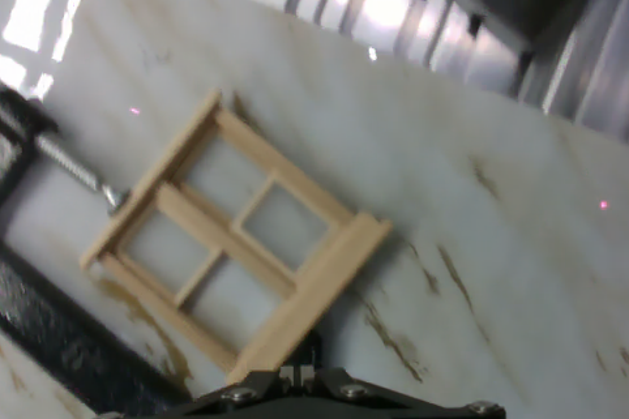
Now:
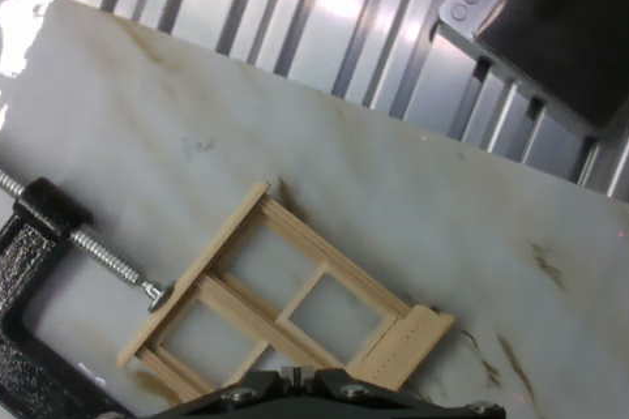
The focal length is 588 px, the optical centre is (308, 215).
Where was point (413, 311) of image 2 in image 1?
[356, 219]
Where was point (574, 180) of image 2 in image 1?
[514, 96]
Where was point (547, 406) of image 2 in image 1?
[482, 310]
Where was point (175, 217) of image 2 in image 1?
[135, 128]
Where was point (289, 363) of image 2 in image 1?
[240, 267]
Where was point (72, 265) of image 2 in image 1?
[38, 172]
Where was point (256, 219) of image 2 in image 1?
[210, 130]
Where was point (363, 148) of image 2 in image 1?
[313, 64]
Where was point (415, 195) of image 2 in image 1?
[361, 109]
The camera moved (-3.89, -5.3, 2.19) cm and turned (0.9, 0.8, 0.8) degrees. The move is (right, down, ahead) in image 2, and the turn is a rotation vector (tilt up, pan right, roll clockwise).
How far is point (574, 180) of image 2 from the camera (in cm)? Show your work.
Same point in image 1: (514, 96)
Lens distortion: small
Without the rotation = (514, 96) rotated by (-0.9, -0.8, -0.8) degrees = (503, 103)
Parallax in y = 103 - 180 = -77 px
Pixels from centre = 103 - 215 = -112 px
Depth = (focal length * move down - pixels from centre * move ahead) / parallax = (588 * (-5.3) - (-112) * 2.19) / (-77) = (-3116.4 - (-245.28)) / (-77) = -2871.12 / (-77) = 37.3 cm
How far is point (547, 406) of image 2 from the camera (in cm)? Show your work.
Same point in image 1: (482, 310)
Lens distortion: small
Without the rotation = (482, 310) rotated by (-0.9, -0.8, -0.8) degrees = (475, 317)
Parallax in y = 317 - 406 = -89 px
Pixels from centre = 317 - 215 = 102 px
Depth = (focal length * move down - pixels from centre * move ahead) / parallax = (588 * (-5.3) - 102 * 2.19) / (-89) = (-3116.4 - 223.38) / (-89) = -3339.78 / (-89) = 37.5 cm
